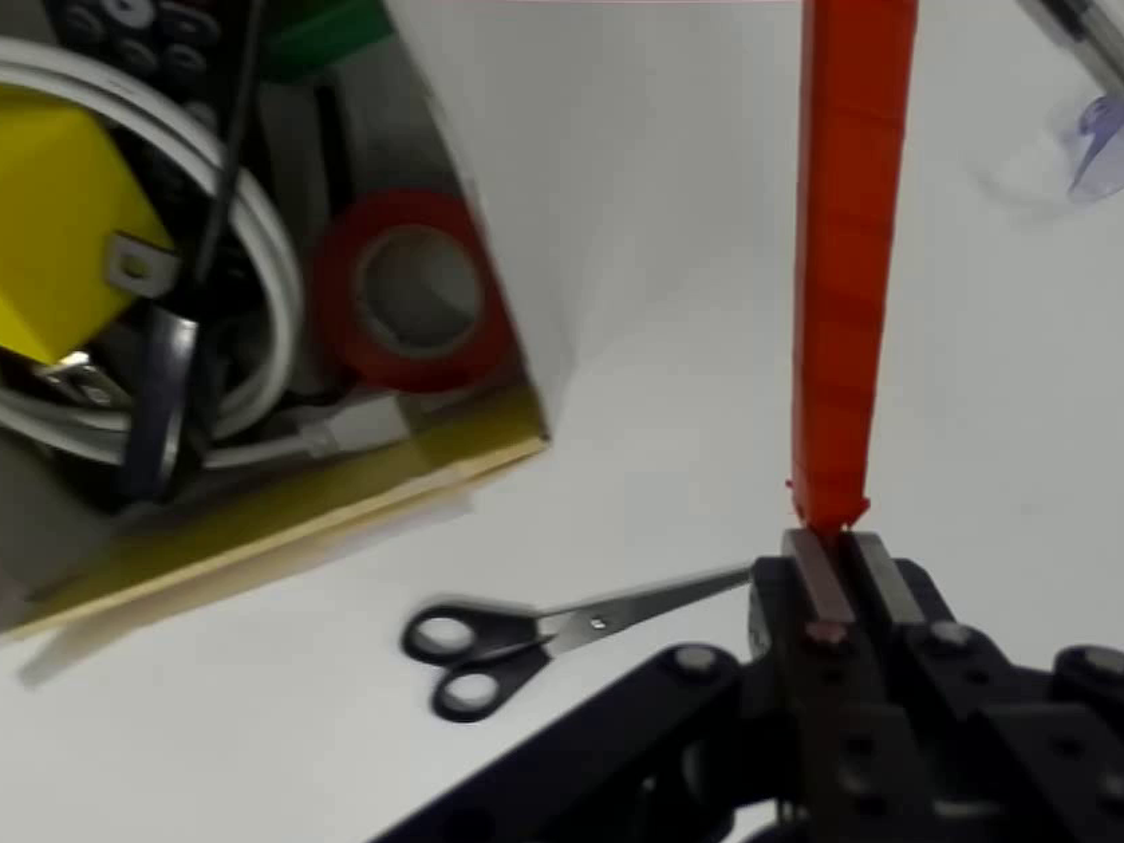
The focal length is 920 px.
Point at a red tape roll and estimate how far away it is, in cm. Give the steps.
Pixel: (437, 370)
Endpoints: (367, 196), (437, 390)
Span in pixels = sqrt((437 - 367)^2 + (390 - 196)^2) = 206 px
Actual span: about 6.4 cm
Distance from the camera = focal length * actual span / span in pixels = 920 * 6.4 / 206 = 28.6 cm
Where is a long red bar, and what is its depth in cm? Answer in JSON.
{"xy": [836, 182], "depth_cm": 13.5}
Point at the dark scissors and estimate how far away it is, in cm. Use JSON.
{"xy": [485, 641], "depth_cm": 36.2}
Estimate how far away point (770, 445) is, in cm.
34.3
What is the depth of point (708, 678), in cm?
11.7
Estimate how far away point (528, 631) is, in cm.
36.2
